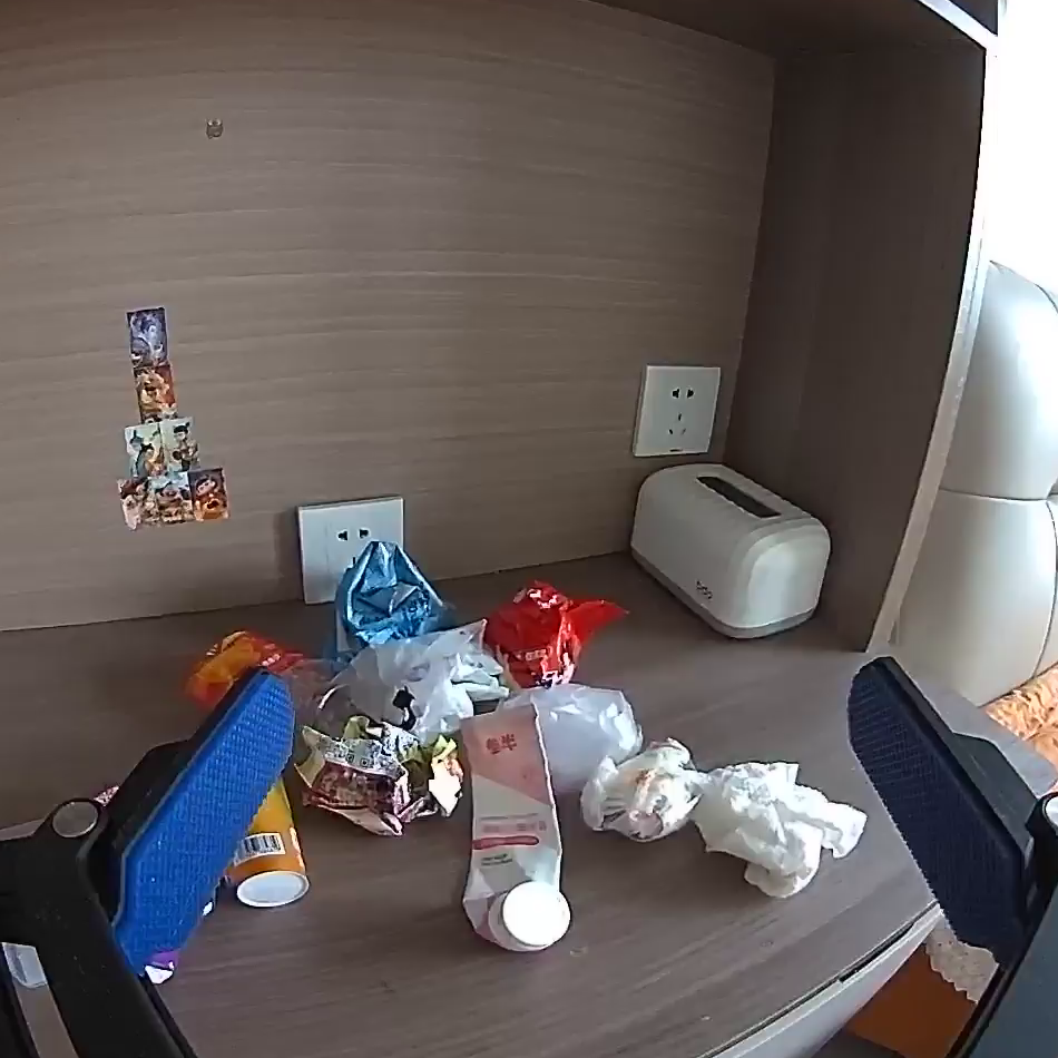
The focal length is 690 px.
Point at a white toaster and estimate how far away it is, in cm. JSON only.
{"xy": [740, 554], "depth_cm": 51.1}
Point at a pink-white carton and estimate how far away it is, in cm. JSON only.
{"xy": [517, 905], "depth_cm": 25.1}
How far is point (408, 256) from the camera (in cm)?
46.4
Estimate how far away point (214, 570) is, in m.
0.481
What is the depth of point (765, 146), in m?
0.560
